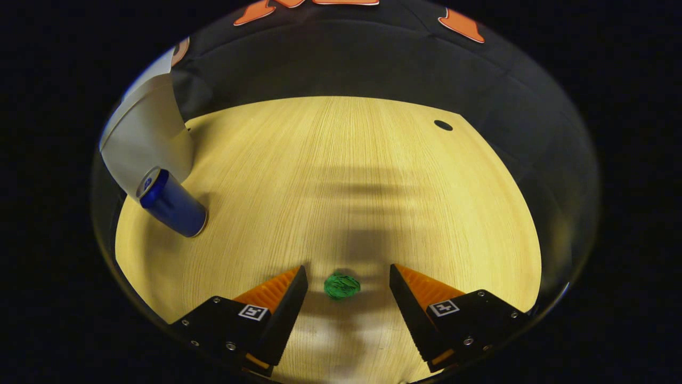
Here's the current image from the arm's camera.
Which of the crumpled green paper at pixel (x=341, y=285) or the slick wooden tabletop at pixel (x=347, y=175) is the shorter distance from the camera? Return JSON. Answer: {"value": "crumpled green paper"}
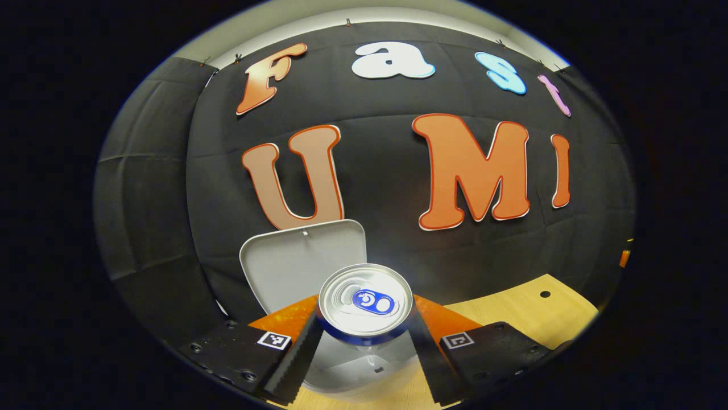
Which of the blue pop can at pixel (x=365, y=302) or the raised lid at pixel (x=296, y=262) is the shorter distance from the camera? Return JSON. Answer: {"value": "blue pop can"}
